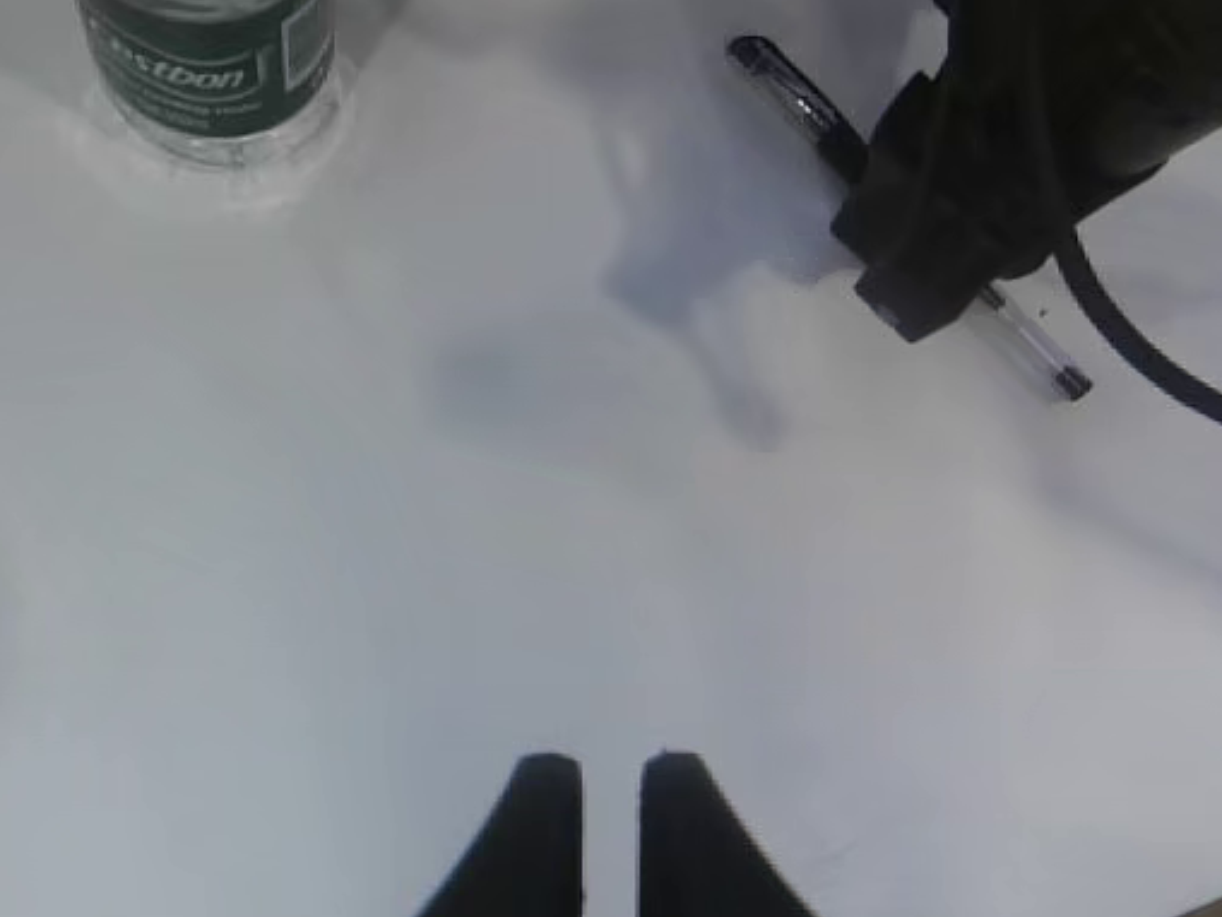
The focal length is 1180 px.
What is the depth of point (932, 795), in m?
0.341
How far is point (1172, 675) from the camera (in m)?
0.362
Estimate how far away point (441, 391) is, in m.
0.325
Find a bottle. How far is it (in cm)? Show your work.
Position in the image: (217, 75)
Opposite edges: (102, 78), (330, 78)
Span in pixels = 330 - 102 = 228 px
Actual span ≈ 5.4 cm
Depth = focal length · actual span / span in pixels = 1180 · 5.4 / 228 = 27.9 cm
